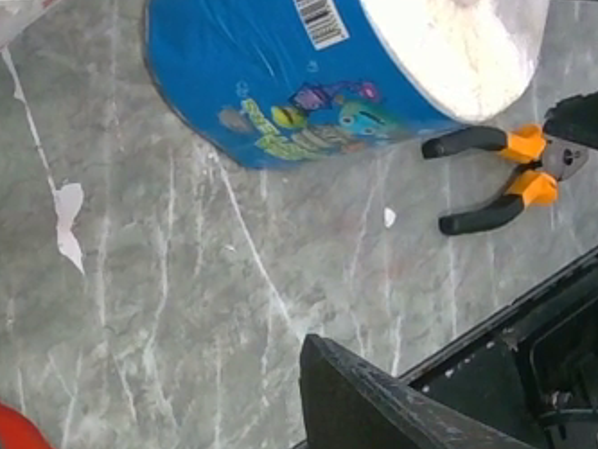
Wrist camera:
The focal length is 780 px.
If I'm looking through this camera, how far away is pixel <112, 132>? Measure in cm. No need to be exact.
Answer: It's roughly 29 centimeters from the lens.
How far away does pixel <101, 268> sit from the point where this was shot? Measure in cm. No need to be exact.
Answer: Depth: 28 centimeters.
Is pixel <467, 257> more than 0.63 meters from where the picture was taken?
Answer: No.
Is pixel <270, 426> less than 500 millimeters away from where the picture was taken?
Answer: Yes.
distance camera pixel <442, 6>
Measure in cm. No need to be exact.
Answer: It's about 27 centimeters away.
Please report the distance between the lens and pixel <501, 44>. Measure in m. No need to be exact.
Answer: I'd estimate 0.29 meters.
